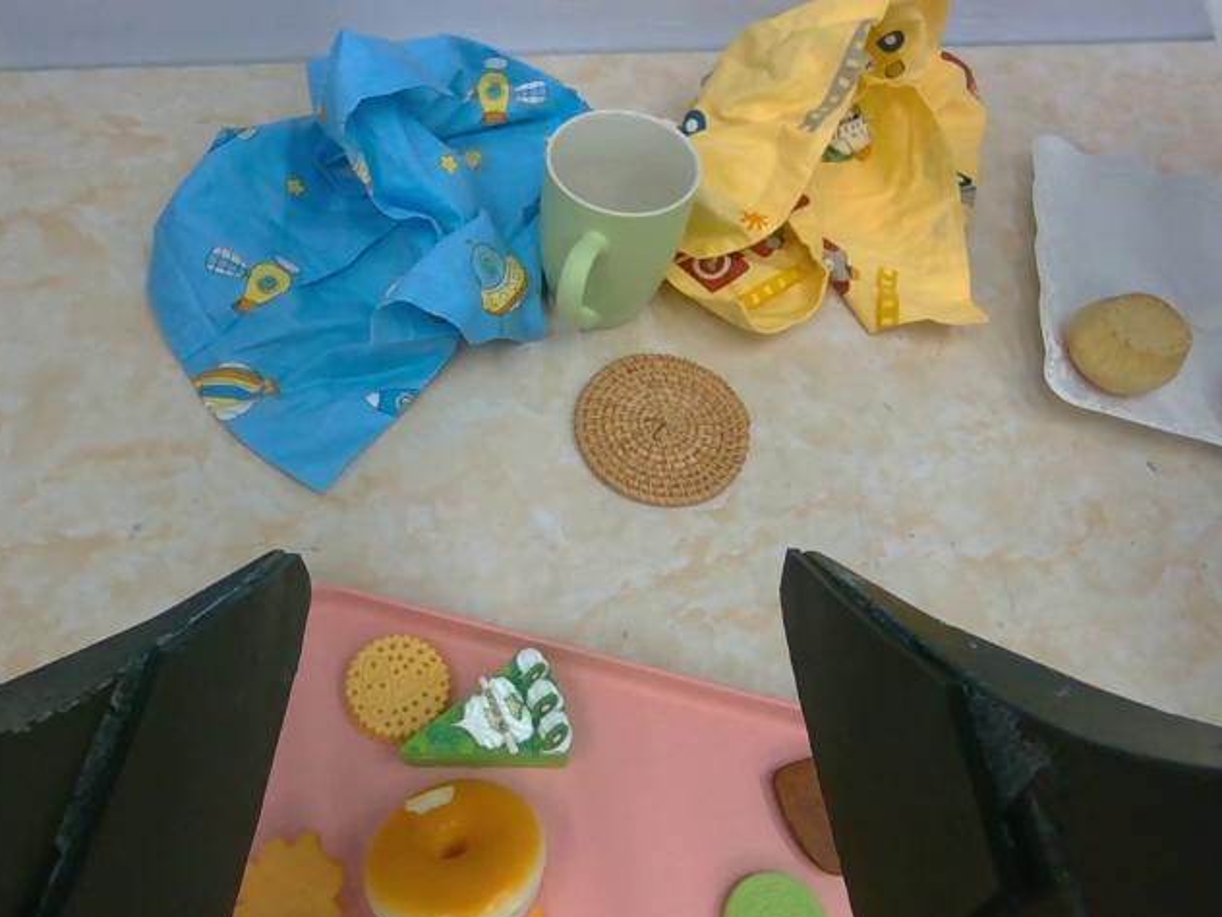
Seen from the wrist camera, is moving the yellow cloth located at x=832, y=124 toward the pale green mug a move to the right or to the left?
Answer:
left
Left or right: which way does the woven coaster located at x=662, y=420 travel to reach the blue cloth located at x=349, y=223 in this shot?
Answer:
left
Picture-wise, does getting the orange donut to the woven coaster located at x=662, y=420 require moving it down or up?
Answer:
up
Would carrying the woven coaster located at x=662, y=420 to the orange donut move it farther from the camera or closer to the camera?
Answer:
closer
